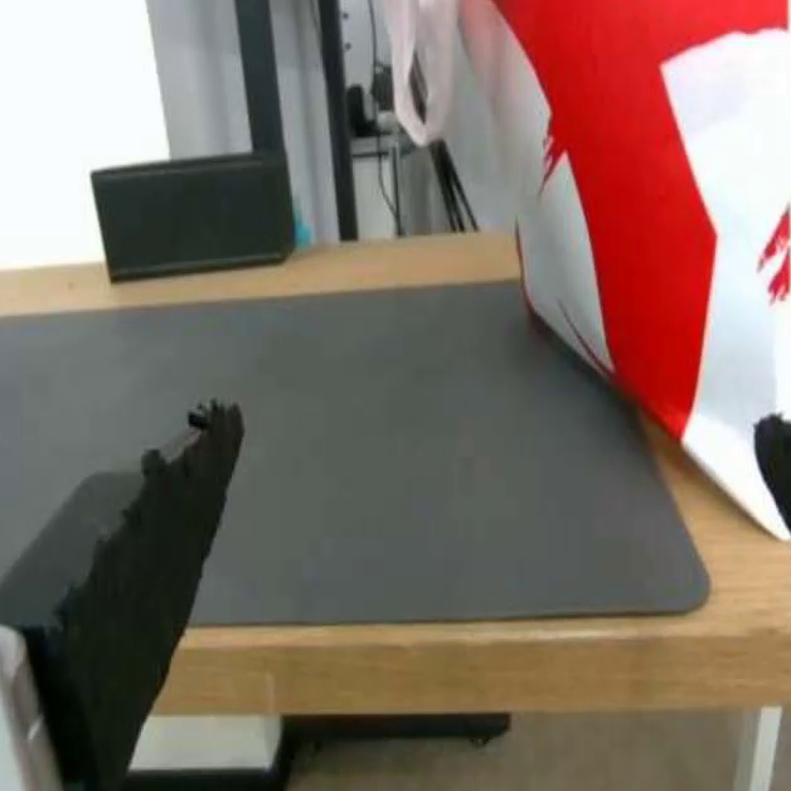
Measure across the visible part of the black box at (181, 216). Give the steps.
Actual span ~ 21.8 cm
Opposite edges: (100, 226), (291, 204)
Span in the image = sqrt((291 - 100)**2 + (226 - 204)**2) = 192 px
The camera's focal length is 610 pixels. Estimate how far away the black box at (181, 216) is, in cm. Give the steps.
Depth = focal length * actual span / span in the image = 610 * 21.8 / 192 = 69.3 cm
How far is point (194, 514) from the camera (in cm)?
10.9
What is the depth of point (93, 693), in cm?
8.0
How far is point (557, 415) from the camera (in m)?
0.30
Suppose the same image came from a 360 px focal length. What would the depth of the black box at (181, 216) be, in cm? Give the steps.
Depth = focal length * actual span / span in the image = 360 * 21.8 / 192 = 40.9 cm
